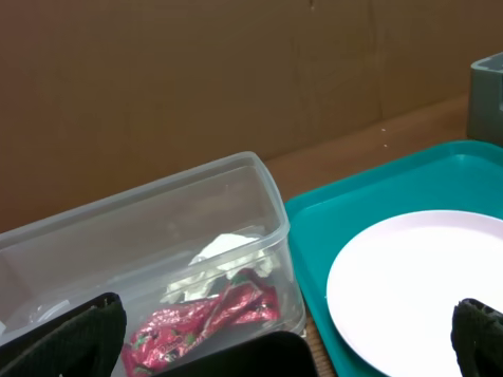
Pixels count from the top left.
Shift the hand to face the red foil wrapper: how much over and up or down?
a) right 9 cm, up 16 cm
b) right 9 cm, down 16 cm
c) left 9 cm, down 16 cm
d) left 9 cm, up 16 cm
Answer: c)
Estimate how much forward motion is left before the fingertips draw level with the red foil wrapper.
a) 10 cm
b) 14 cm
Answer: b)
